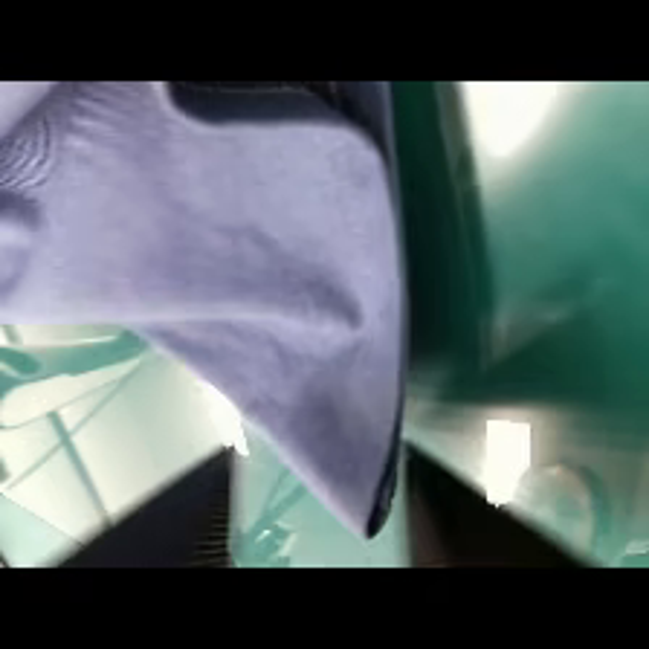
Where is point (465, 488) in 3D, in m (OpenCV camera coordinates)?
(0.037, 0.026, 0.134)

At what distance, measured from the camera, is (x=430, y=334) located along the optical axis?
120 mm

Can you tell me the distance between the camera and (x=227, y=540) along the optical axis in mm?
145

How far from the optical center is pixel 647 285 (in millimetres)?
93

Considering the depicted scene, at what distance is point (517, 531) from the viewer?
4.57 inches

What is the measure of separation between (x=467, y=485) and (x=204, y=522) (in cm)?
5.4

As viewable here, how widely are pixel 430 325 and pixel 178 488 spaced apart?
6.0 cm

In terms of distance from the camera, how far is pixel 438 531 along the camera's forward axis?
128 mm

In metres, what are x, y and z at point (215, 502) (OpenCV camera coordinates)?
(-0.013, 0.028, 0.133)

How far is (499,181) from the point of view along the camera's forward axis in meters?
0.10

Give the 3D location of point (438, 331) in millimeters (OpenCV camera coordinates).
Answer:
(28, -5, 119)

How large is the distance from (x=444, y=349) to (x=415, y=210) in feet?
0.09

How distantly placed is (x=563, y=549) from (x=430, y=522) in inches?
1.12

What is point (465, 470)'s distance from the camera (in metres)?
0.14

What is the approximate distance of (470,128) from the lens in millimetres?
97

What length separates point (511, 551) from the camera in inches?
4.29
